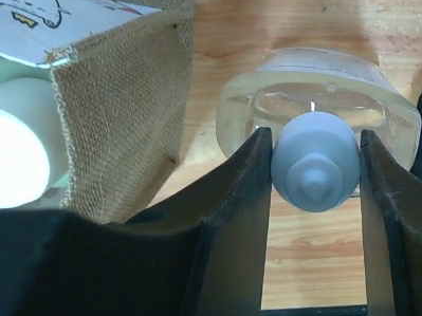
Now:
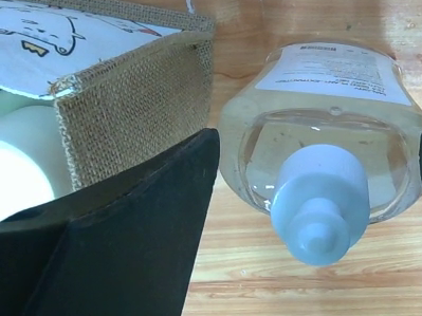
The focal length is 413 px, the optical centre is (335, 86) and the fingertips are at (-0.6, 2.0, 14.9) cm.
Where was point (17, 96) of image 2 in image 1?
[14, 64]
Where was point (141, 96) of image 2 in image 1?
[126, 70]
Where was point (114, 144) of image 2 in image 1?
[103, 113]
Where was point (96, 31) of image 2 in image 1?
[80, 7]
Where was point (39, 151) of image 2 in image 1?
[34, 118]
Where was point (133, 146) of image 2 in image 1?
[120, 116]
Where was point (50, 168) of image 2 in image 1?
[44, 133]
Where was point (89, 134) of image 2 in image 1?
[81, 103]
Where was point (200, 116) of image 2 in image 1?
[181, 93]
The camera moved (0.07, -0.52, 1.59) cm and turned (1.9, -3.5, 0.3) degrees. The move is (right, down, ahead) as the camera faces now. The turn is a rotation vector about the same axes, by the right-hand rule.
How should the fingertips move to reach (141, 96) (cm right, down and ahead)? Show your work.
In image 1: (126, 70)
Lens distortion: small
Corrected for the turn = (126, 70) rotated by (-1.9, 3.5, -0.3) degrees = (157, 85)
Parallax in x = 157 - 141 = 16 px
Pixels from centre = 157 - 335 = -178 px
Depth = (focal length · move right - pixels from centre · move ahead) / parallax = (413 · 0.07 - (-178) · 1.59) / 16 = (28.91 - (-283.02)) / 16 = 311.93 / 16 = 19.5 cm
Right of the camera = (x - centre x) · depth / focal length = (141 - 335) · 19.5 / 413 = -9.2 cm
Down from the camera = (y - centre y) · depth / focal length = (96 - 86) · 19.5 / 413 = 0.5 cm
Offset = (right, down, depth) - fingertips = (-9.2, 0.5, 19.5) - (-0.6, 2.0, 14.9) = (-8.6, -1.5, 4.6) cm
Between the fingers? no
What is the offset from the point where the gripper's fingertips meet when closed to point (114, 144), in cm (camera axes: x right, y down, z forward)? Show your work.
In image 1: (103, 113)
Lens distortion: small
Corrected for the turn = (103, 113) rotated by (-1.9, 3.5, -0.3) degrees = (135, 127)
Parallax in x = 135 - 114 = 21 px
Pixels from centre = 135 - 335 = -200 px
Depth = (focal length · move right - pixels from centre · move ahead) / parallax = (413 · 0.07 - (-200) · 1.59) / 21 = (28.91 - (-318)) / 21 = 346.91 / 21 = 16.5 cm
Right of the camera = (x - centre x) · depth / focal length = (114 - 335) · 16.5 / 413 = -8.8 cm
Down from the camera = (y - centre y) · depth / focal length = (144 - 86) · 16.5 / 413 = 2.3 cm
Offset = (right, down, depth) - fingertips = (-8.8, 2.3, 16.5) - (-0.6, 2.0, 14.9) = (-8.2, 0.3, 1.6) cm
Between the fingers? no
